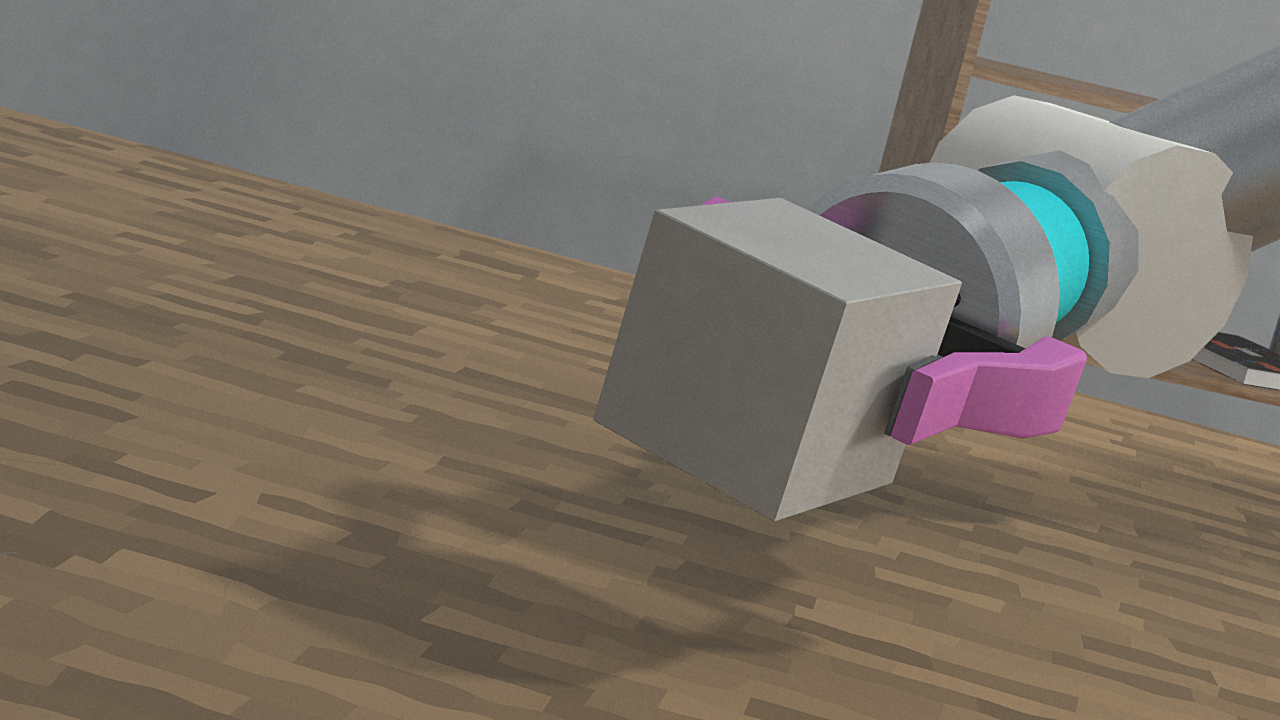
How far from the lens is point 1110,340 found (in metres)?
0.723

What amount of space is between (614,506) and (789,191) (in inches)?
138.65

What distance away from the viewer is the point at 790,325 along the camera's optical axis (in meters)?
0.500

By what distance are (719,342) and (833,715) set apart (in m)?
0.100

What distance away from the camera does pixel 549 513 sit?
0.644 m

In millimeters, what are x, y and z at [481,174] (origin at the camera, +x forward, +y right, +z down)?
(4108, -306, -359)

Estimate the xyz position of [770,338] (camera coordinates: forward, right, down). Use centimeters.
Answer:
(50.3, 3.1, -0.5)

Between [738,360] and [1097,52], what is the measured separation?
377.5 cm

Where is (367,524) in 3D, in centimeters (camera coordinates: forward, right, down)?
(59.3, -7.6, 4.6)

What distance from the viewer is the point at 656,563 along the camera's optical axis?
62.0cm

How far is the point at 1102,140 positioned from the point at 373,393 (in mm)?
265

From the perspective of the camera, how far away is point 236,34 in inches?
158.10

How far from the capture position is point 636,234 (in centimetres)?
415.5

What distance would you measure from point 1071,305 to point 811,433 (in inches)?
8.29

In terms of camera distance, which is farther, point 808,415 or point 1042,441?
point 1042,441

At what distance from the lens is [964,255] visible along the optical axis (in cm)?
58.8

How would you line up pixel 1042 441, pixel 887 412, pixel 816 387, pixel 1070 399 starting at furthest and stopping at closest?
pixel 1042 441 > pixel 1070 399 > pixel 887 412 > pixel 816 387

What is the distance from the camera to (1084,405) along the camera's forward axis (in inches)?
40.24

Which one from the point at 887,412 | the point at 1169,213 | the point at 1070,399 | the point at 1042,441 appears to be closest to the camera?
the point at 887,412

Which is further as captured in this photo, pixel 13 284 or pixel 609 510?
pixel 13 284

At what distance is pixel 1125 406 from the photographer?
1.045 m

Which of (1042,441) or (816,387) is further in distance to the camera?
(1042,441)

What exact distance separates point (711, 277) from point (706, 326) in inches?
0.47
